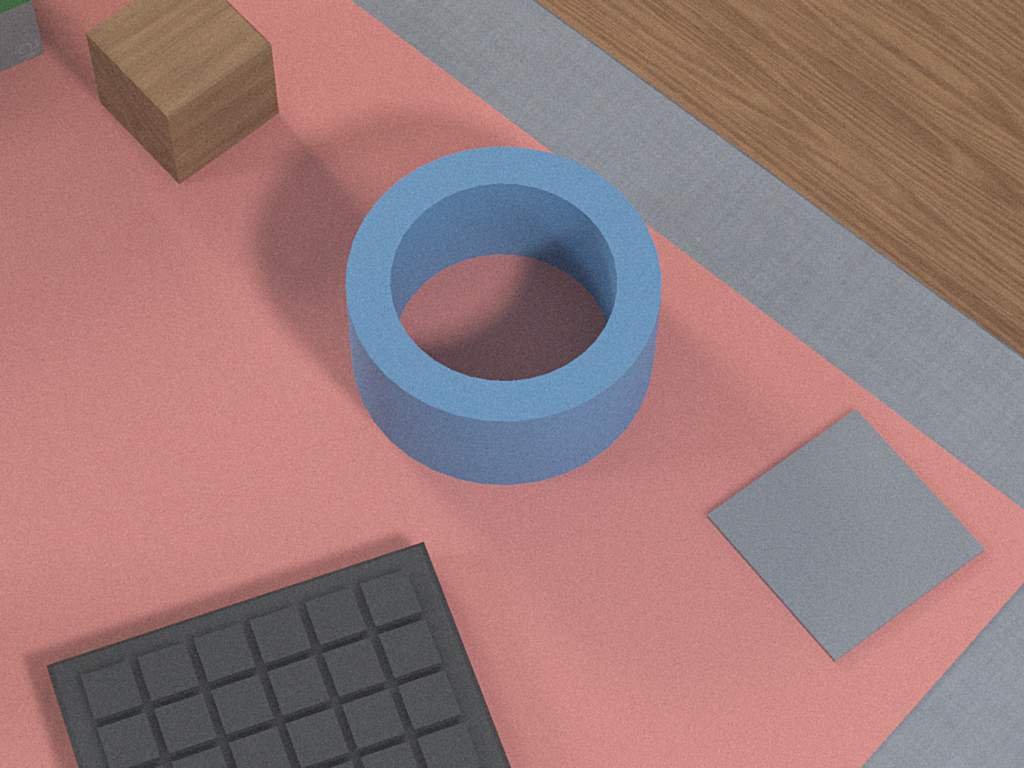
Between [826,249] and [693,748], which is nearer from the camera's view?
[693,748]

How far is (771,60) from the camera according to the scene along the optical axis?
81.38 inches

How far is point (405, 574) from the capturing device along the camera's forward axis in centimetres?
94.4

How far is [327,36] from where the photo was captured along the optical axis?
1063 millimetres

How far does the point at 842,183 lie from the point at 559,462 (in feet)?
3.55

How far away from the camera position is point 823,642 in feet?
3.12

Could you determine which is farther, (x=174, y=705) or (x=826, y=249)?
(x=826, y=249)

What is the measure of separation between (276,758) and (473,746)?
0.06 m

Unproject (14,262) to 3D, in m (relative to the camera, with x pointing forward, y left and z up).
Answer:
(1.017, 0.176, 0.043)

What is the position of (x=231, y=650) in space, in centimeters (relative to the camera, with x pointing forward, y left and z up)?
(93.1, 9.1, -8.6)

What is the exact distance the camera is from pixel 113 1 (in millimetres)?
1069

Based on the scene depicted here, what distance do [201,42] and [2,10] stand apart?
0.08 meters

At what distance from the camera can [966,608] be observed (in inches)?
37.78

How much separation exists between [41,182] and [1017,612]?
376 millimetres

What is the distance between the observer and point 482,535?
970 millimetres

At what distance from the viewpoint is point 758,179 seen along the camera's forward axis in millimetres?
1037
